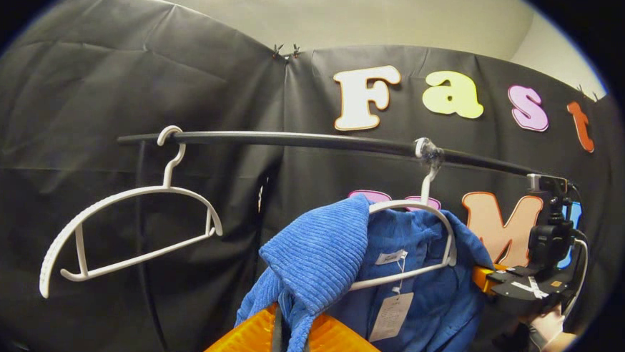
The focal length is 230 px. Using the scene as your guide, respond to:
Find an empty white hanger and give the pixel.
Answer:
(126,225)

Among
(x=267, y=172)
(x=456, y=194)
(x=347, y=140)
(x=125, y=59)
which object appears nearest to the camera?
(x=347, y=140)

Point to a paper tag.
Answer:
(392, 316)

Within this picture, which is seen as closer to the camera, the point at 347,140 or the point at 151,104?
the point at 347,140

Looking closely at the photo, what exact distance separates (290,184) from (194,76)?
584 mm

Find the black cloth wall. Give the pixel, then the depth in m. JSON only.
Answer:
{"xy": [119, 117], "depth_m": 0.393}

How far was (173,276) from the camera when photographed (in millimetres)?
524

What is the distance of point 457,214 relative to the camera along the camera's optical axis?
1.948 feet

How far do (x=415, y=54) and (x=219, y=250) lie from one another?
117.6cm

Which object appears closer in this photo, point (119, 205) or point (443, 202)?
point (119, 205)

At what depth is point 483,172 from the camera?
578mm

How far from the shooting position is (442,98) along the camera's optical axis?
698 mm

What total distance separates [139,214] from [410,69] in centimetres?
99.9

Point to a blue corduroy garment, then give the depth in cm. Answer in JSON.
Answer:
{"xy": [326, 260], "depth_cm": 11.0}

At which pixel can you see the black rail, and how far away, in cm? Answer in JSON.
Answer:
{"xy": [333, 142], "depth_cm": 25.0}

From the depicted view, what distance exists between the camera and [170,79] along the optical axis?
0.519 meters

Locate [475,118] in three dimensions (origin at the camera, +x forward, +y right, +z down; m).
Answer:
(0.626, 0.571, -0.243)

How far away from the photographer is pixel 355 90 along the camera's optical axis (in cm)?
87.2

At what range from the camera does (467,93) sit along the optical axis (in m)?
0.648

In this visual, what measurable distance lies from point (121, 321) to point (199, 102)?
2.593 feet

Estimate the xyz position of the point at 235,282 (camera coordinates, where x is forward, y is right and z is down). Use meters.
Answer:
(0.756, -0.292, 0.462)

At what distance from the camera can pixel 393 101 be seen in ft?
2.589
